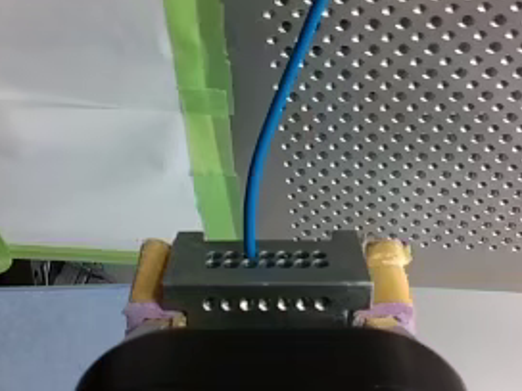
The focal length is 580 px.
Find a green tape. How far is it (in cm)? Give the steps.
Location: (208, 115)
Opposite edges: (179, 87), (231, 81)
Apparent size = sqrt((231 - 179)^2 + (87 - 81)^2) = 52 px
Physical size: about 4.2 cm
Distance = focal length * physical size / apparent size = 580 * 4.2 / 52 = 46.8 cm
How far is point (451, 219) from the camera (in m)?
0.514
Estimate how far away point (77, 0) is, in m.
0.417
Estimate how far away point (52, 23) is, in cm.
43.7
